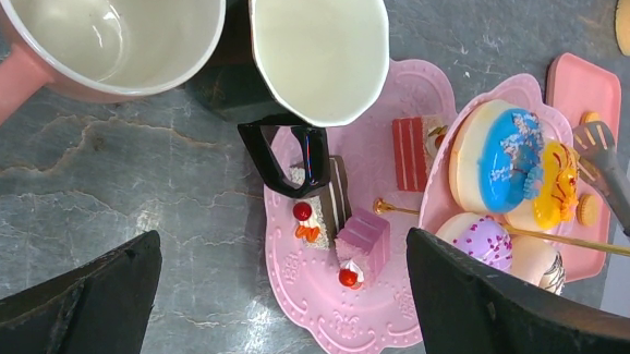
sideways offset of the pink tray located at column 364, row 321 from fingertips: Right: 7.0 cm.
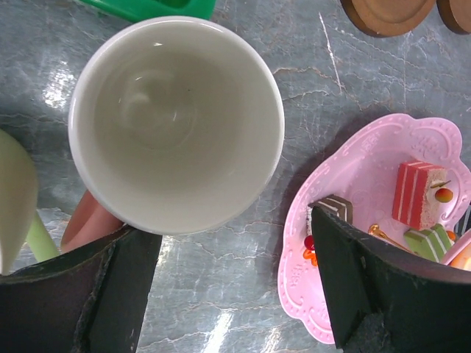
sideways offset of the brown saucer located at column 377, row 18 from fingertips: Right: 11.6 cm.
